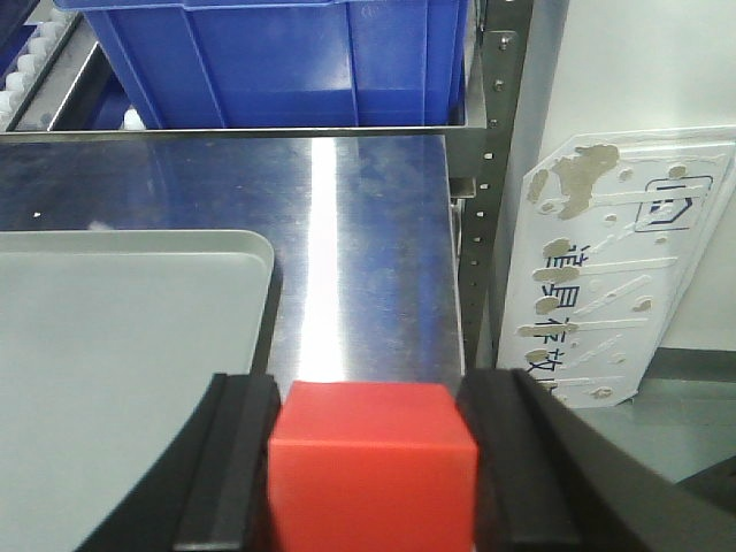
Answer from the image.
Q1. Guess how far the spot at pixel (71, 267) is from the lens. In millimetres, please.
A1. 413 mm

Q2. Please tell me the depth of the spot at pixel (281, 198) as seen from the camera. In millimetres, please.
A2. 464 mm

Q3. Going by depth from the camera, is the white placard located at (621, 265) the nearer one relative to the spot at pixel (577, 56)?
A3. no

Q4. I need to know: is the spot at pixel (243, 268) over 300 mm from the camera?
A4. yes

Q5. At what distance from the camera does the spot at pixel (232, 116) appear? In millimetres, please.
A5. 551 mm

